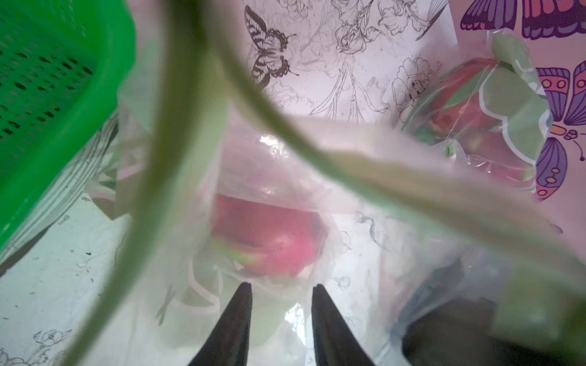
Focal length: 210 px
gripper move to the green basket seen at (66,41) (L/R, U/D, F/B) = 18.3 cm left / 10.7 cm up / 14.1 cm forward.
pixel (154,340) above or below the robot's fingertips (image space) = Below.
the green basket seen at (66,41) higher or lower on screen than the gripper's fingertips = Higher.
